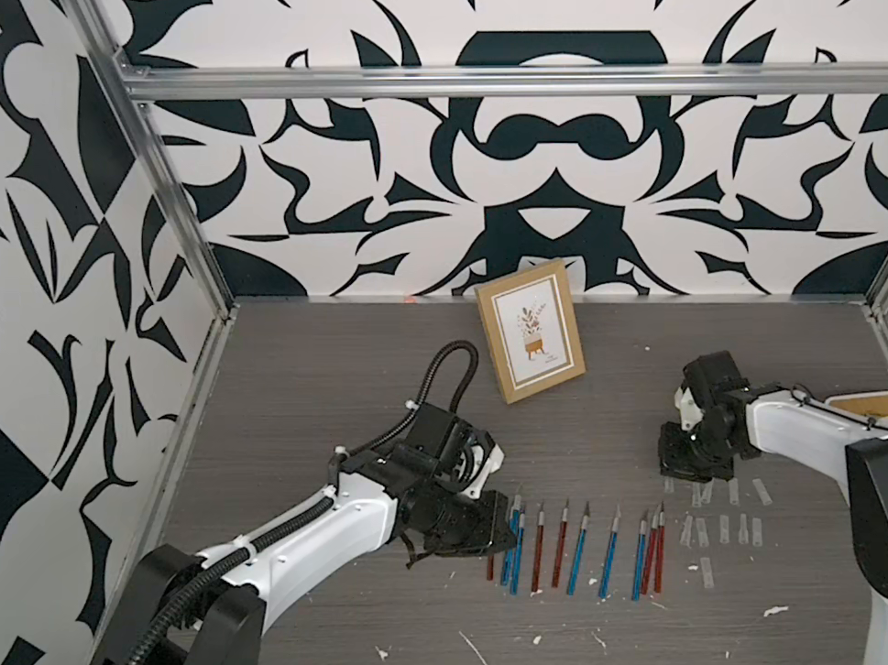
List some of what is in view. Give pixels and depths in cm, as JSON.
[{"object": "red knife capped", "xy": [556, 568], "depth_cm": 91.9}, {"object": "wooden picture frame", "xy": [529, 321], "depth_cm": 106.2}]
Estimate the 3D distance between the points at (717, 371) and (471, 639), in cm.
45.0
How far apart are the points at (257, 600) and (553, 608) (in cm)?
51.2
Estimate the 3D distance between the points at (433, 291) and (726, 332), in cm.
52.7
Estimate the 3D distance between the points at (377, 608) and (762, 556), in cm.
51.5
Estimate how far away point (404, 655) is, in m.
0.855
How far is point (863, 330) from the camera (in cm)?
122.4
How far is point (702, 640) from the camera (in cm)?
86.6
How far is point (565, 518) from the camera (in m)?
0.962
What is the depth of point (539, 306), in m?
1.058
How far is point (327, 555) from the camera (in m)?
0.545
